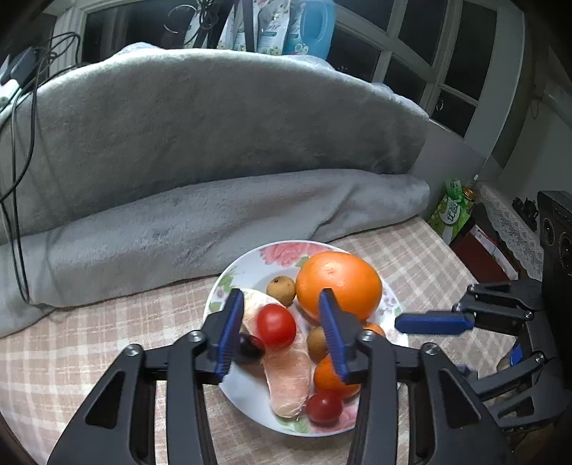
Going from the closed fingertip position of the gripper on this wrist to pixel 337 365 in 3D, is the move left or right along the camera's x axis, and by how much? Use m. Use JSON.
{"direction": "right", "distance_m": 0.021}

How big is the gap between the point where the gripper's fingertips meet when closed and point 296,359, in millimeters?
54

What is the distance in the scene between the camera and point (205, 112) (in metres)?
0.155

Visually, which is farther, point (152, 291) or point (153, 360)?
point (152, 291)

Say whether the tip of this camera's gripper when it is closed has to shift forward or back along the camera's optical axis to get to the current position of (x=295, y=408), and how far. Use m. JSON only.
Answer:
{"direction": "back", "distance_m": 0.020}

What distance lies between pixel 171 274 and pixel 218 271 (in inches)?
1.88

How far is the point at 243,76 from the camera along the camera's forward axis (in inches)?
5.78

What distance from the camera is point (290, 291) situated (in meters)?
0.185

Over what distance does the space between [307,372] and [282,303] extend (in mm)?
65

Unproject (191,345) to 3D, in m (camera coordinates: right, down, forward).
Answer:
(-0.034, 0.041, 0.071)

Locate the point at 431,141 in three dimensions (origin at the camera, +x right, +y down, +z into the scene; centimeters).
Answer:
(31.3, -20.1, 35.1)

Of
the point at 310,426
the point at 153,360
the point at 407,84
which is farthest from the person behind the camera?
the point at 407,84

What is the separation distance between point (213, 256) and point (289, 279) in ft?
0.244

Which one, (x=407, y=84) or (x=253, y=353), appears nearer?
(x=253, y=353)

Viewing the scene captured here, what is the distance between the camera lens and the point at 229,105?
6.34 inches

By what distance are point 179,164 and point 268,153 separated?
0.299 ft

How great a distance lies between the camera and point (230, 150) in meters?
0.194

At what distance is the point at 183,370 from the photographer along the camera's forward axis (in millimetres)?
57

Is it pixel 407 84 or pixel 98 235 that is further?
pixel 407 84

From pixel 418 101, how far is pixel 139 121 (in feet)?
6.593

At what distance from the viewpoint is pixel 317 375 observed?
0.137 m

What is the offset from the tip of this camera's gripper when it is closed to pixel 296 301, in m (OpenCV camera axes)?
(0.014, 0.026, 0.074)

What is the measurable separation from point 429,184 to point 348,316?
562mm

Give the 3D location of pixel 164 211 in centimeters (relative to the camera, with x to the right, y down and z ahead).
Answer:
(-10.2, -2.3, 17.2)

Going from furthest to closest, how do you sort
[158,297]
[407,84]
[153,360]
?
[407,84], [158,297], [153,360]

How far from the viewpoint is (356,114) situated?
22.8 centimetres

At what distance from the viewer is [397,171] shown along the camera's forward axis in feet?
1.169
